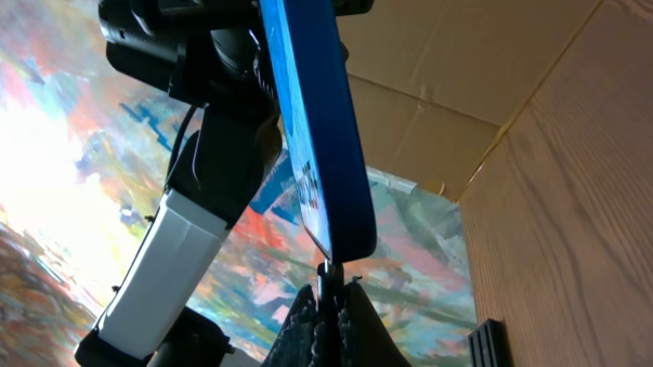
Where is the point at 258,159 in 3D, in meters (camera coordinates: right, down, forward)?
(-0.049, -0.017, 0.250)

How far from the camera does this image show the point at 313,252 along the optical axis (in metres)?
1.116

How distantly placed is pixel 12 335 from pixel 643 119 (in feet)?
10.726

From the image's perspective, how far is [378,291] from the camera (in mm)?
1157

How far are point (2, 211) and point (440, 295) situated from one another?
1.677 metres

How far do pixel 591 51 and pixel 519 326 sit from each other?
41.9 cm

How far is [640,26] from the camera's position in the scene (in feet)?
1.488

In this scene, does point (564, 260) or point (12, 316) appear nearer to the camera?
point (564, 260)

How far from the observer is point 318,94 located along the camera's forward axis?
63 millimetres

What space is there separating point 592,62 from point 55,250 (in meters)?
1.875

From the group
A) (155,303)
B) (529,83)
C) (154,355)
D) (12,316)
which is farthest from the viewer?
(12,316)

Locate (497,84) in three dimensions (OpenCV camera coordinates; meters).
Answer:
(0.324, -0.187, 0.668)

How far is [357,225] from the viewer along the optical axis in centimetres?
6.5

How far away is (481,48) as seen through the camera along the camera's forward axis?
635 mm

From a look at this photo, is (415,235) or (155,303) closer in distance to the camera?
(155,303)

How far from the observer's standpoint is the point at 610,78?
0.475 metres

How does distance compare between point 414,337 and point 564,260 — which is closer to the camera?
point 564,260

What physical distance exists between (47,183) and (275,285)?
34.23 inches

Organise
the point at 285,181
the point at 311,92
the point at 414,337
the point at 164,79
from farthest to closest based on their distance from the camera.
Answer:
the point at 414,337
the point at 285,181
the point at 164,79
the point at 311,92

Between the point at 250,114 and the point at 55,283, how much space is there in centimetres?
197.4

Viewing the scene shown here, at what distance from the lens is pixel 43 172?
1155 millimetres

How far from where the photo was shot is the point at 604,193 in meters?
0.417

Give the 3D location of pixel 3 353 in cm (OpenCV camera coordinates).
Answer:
(-241.8, 127.4, 257.5)
